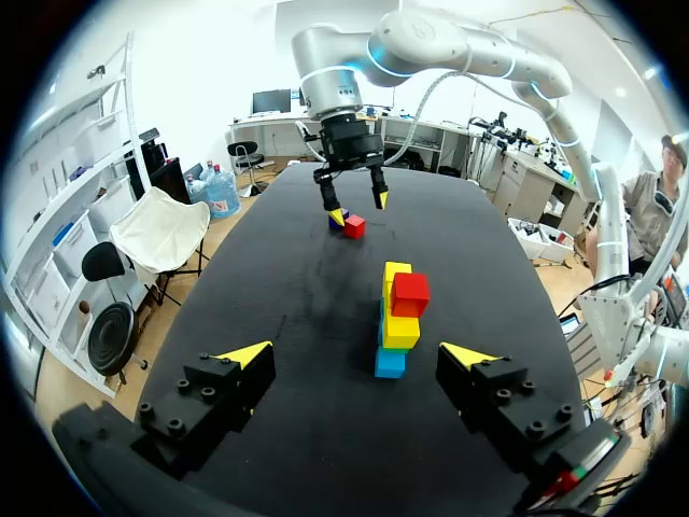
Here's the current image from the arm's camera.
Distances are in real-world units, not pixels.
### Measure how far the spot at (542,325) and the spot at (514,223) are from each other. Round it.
The 3D distance between the spot at (542,325) and the spot at (514,223) comes to 182cm.

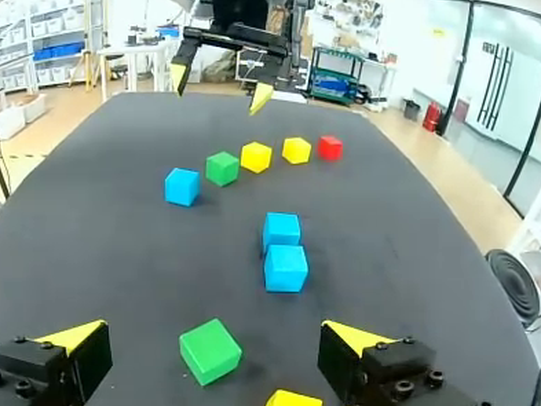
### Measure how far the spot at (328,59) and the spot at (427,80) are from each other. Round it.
The 3D distance between the spot at (328,59) and the spot at (427,80) comes to 189cm.

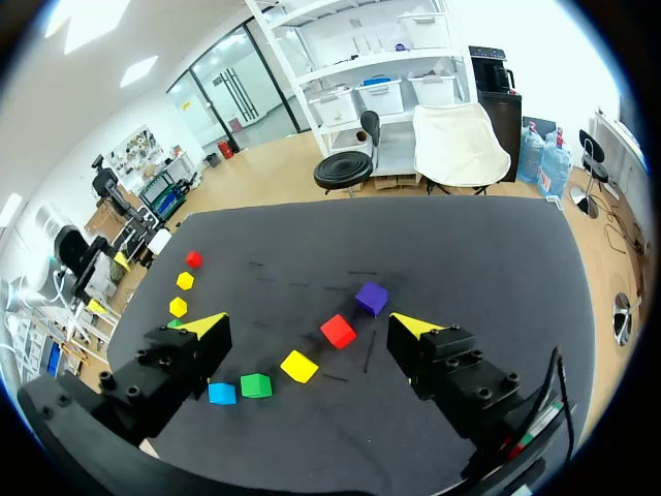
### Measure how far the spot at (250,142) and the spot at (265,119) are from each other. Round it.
The 3D distance between the spot at (250,142) and the spot at (265,119) comes to 71cm.

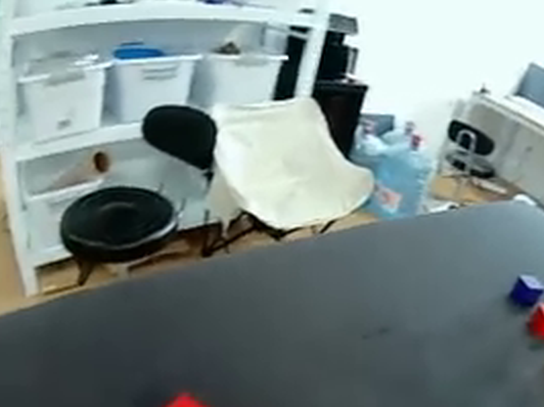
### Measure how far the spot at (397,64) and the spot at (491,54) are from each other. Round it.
The 3D distance between the spot at (397,64) and the spot at (491,54) comes to 89cm.

